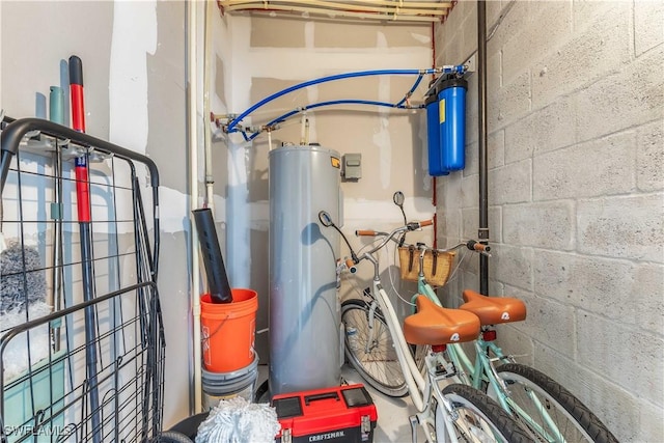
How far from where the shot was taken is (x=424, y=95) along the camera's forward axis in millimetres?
1906

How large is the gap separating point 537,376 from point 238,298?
4.50 ft

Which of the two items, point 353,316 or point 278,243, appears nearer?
point 278,243

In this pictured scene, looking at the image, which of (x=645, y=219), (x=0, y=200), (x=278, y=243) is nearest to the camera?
(x=0, y=200)

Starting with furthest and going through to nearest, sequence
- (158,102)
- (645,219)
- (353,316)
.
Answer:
(353,316) > (158,102) > (645,219)

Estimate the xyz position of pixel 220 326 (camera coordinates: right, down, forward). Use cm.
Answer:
(-51, 48, 125)

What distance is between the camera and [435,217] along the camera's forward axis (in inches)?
81.3

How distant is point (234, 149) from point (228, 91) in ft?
1.32

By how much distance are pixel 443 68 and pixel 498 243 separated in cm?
104

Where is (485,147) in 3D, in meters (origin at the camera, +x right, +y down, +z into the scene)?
(0.82, -0.39, 1.46)

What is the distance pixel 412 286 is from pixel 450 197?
71 centimetres

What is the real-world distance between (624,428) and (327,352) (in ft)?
3.70

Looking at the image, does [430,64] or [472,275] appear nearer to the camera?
[472,275]

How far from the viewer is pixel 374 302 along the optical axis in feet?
5.32

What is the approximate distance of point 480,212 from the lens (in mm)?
1464

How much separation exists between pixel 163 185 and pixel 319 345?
3.59 feet

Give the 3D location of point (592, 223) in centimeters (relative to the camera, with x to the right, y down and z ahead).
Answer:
(90, 1, 94)

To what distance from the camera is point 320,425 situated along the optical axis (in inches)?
43.4

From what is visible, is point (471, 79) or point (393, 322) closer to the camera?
point (393, 322)

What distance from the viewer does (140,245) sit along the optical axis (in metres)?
0.93

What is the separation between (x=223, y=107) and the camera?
1.83 meters

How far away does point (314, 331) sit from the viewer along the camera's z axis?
4.80 ft

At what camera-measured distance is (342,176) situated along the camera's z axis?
200cm
